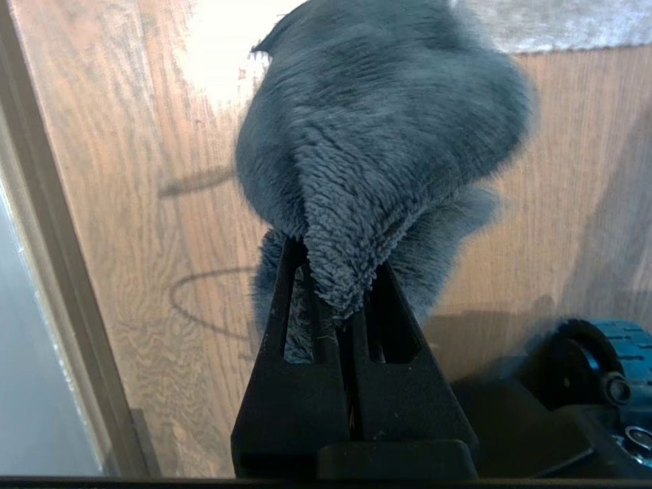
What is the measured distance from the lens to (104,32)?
0.405 metres

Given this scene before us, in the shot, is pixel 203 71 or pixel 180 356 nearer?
pixel 203 71

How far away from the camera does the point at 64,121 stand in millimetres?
434

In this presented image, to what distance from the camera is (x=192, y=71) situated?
16.74 inches

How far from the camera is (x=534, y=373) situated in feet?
1.939

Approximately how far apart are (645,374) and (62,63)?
641 millimetres

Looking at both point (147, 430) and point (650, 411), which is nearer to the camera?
point (650, 411)

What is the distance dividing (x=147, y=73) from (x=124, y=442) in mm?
482

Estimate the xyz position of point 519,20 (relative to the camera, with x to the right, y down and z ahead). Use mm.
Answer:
(179, -209, 426)

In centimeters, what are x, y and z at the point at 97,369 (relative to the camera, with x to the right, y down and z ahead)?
(-27.7, 15.1, 51.1)

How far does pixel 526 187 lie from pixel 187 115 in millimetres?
366

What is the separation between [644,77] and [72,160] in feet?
1.914

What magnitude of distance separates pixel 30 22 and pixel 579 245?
619mm

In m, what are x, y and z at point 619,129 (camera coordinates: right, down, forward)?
(0.298, -0.117, 0.472)

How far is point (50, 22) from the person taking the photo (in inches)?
15.63

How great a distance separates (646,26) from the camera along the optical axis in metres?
0.434

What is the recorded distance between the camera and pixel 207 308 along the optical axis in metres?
0.532

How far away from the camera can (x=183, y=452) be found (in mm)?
625

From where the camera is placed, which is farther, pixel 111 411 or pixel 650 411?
pixel 111 411

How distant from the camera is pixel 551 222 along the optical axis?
1.676 ft

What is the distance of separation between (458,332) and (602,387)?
16.0 cm
